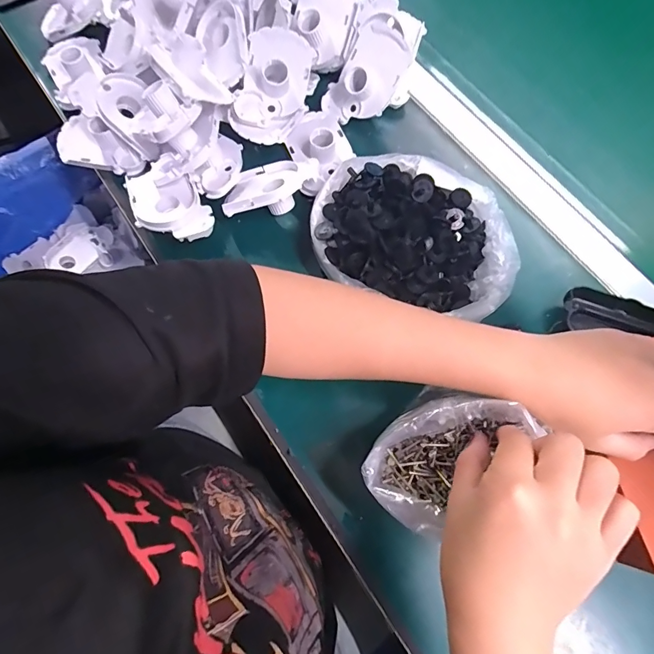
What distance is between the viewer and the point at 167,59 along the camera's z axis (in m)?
0.391

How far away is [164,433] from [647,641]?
503 mm

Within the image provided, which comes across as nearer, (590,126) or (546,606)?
(546,606)

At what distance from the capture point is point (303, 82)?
0.423m

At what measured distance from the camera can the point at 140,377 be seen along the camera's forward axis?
0.705 feet

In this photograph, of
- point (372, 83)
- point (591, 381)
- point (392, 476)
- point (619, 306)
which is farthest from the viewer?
point (372, 83)

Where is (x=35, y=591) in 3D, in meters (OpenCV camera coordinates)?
(-0.116, 0.105, 0.162)

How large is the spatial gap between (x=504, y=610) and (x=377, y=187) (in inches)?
13.22

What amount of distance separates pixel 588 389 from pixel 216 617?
253 mm

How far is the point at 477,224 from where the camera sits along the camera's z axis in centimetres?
38.6

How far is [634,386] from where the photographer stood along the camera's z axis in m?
0.242

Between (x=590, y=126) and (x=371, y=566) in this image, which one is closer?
(x=371, y=566)

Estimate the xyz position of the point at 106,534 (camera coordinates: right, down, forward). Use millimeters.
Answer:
(-100, 94, 185)

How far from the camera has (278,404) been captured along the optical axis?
371 millimetres

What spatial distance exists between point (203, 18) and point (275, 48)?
0.328 feet

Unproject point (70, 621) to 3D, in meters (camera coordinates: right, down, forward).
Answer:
(-0.104, 0.119, 0.165)

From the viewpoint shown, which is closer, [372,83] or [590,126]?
[372,83]

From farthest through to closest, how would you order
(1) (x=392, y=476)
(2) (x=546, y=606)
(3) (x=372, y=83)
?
(3) (x=372, y=83) > (1) (x=392, y=476) > (2) (x=546, y=606)

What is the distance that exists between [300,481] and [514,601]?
192mm

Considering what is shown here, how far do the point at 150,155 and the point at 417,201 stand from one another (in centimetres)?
28.3

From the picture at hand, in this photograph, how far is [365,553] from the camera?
13.27 inches

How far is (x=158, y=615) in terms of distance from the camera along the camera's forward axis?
18.5 cm

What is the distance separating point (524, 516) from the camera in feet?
0.652
